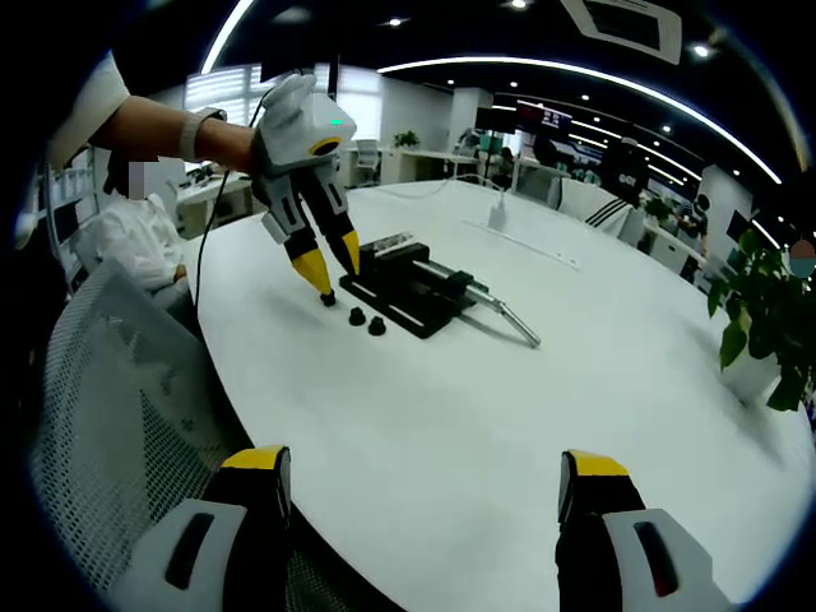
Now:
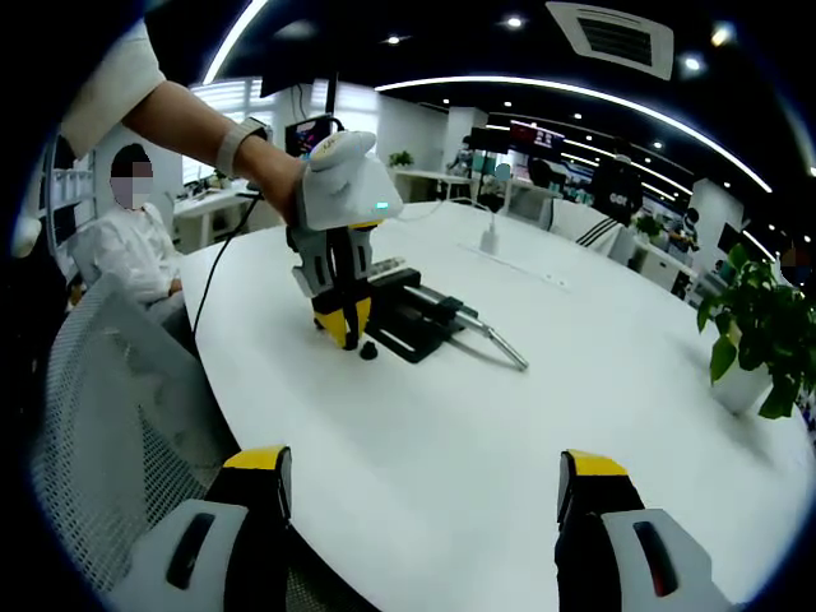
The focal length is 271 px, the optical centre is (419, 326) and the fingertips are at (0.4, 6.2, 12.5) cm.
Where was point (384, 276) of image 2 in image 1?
[392, 250]
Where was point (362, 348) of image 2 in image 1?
[370, 324]
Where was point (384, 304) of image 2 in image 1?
[392, 278]
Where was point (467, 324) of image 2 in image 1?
[478, 299]
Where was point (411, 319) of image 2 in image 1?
[419, 293]
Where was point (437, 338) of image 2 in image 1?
[448, 313]
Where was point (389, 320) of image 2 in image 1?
[397, 295]
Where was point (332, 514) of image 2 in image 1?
[338, 498]
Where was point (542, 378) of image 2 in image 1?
[553, 356]
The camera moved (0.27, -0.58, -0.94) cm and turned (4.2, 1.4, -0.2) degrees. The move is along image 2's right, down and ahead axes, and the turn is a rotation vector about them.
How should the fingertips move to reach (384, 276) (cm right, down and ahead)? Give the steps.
Match in image 1: (392, 250)
Lens distortion: small
Corrected for the turn = (392, 250) rotated by (-4.2, -1.4, 0.2) degrees = (386, 271)
Shift in y = 271 - 276 = -5 px, too small to triangulate
Depth by eye ≈ 33.6 cm
Right of the camera ≈ -4.5 cm
Down from the camera ≈ -6.4 cm
From the fingertips = (right, down, depth) - fingertips = (-4.5, -6.4, 33.6) - (0.4, 6.2, 12.5) = (-4.9, -12.6, 21.1) cm
If I closed now, would that point be between the fingertips? no
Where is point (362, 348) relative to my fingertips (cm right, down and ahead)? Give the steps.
Match in image 1: (370, 324)
Lens distortion: small
Corrected for the turn = (370, 324) rotated by (-4.2, -1.4, 0.2) degrees = (363, 344)
Shift in y = 344 - 348 = -4 px, too small to triangulate
Depth by eye ≈ 27.5 cm
Right of the camera = (x - centre x) × depth / focal length = (362 - 419) × 27.5 / 271 = -5.8 cm
Down from the camera = (y - centre y) × depth / focal length = (348 - 326) × 27.5 / 271 = 2.2 cm
From the fingertips = (right, down, depth) - fingertips = (-5.8, 2.2, 27.5) - (0.4, 6.2, 12.5) = (-6.2, -4.0, 15.0) cm
If I closed now, would that point be between the fingertips? no
